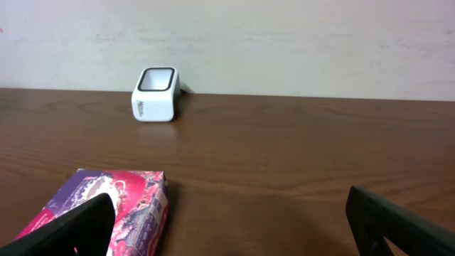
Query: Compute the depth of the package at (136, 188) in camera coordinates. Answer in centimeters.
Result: 25.1
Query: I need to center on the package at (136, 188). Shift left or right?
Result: left
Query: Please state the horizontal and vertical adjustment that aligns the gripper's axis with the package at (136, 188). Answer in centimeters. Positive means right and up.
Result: [-9.7, -9.4]
